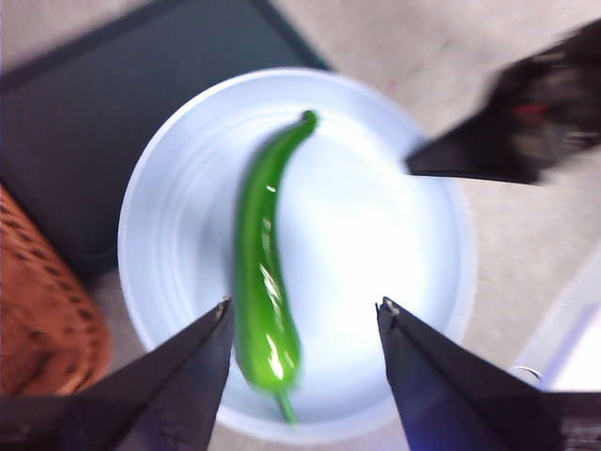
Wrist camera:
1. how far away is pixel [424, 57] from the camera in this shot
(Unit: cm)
43 cm
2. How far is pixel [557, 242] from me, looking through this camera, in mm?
407 mm
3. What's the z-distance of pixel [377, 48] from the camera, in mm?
420 mm
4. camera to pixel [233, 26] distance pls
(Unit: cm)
38 cm
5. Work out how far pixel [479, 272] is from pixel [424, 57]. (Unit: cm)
22 cm
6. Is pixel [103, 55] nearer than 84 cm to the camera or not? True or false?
True
